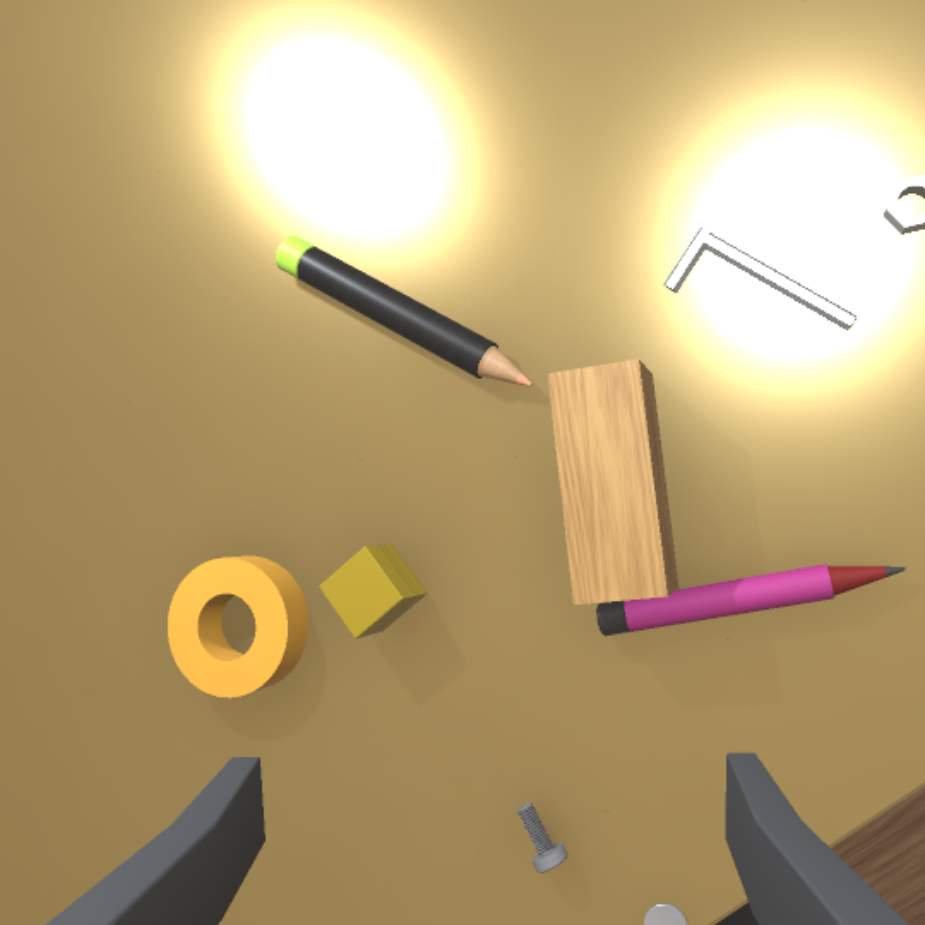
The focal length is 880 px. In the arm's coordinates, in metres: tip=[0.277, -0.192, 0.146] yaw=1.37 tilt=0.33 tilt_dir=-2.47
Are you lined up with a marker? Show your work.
Marker: pixel (737, 596)
Where the gripper would land: (660, 632)
Offset right in the picture: about 0.033 m
Offset up in the picture: about 0.017 m
Picture right, in the arm's axes = (cos(yaw), sin(yaw)) = (cos(1.37), sin(1.37)) = (0.199, 0.980)
Picture up, in the arm's axes = (-sin(yaw), cos(yaw)) = (-0.980, 0.199)
Move = offset right * picture right + offset up * picture up = 0.033 * (0.199, 0.980) + 0.017 * (-0.980, 0.199) = (-0.010, 0.036) m
Goal = tip + move = (0.277, -0.192) + (-0.010, 0.036) = (0.267, -0.156) m
Length of the move = sqrt((-0.010)^2 + 0.036^2) = 0.037 m
Lined up (within 0.02 m)? 0.037 >= 0.02, so no
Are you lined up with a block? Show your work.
Block: pixel (612, 483)
Where the gripper would land: (660, 632)
Offset right in the picture: about -0.012 m
Offset up in the picture: about 0.064 m
Picture right, in the arm's axes = (cos(yaw), sin(yaw)) = (cos(1.37), sin(1.37)) = (0.199, 0.980)
Picture up, in the arm's axes = (-sin(yaw), cos(yaw)) = (-0.980, 0.199)
Move = offset right * picture right + offset up * picture up = -0.012 * (0.199, 0.980) + 0.064 * (-0.980, 0.199) = (-0.065, 0.001) m
Goal = tip + move = (0.277, -0.192) + (-0.065, 0.001) = (0.212, -0.191) m
Length of the move = sqrt((-0.065)^2 + 0.001^2) = 0.065 m
Lined up (within 0.02 m)? 0.065 >= 0.02, so no
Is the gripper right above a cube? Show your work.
Cube: pixel (372, 590)
Where the gripper would land: (660, 632)
Offset right in the picture: about -0.122 m
Offset up in the picture: about 0.020 m
Picture right, in the arm's axes = (cos(yaw), sin(yaw)) = (cos(1.37), sin(1.37)) = (0.199, 0.980)
Picture up, in the arm's axes = (-sin(yaw), cos(yaw)) = (-0.980, 0.199)
Move = offset right * picture right + offset up * picture up = -0.122 * (0.199, 0.980) + 0.020 * (-0.980, 0.199) = (-0.044, -0.116) m
Goal = tip + move = (0.277, -0.192) + (-0.044, -0.116) = (0.233, -0.308) m
Length of the move = sqrt((-0.044)^2 + (-0.116)^2) = 0.124 m
Lined up (within 0.02 m)? 0.124 >= 0.02, so no
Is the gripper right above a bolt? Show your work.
Bolt: pixel (542, 841)
Where the gripper would land: (660, 632)
Offset right in the picture: about -0.052 m
Offset up in the picture: about -0.089 m
Picture right, in the arm's axes = (cos(yaw), sin(yaw)) = (cos(1.37), sin(1.37)) = (0.199, 0.980)
Picture up, in the arm's axes = (-sin(yaw), cos(yaw)) = (-0.980, 0.199)
Move = offset right * picture right + offset up * picture up = -0.052 * (0.199, 0.980) + (-0.089) * (-0.980, 0.199) = (0.077, -0.069) m
Goal = tip + move = (0.277, -0.192) + (0.077, -0.069) = (0.354, -0.261) m
Length of the move = sqrt(0.077^2 + (-0.069)^2) = 0.103 m
Lined up (within 0.02 m)? 0.103 >= 0.02, so no
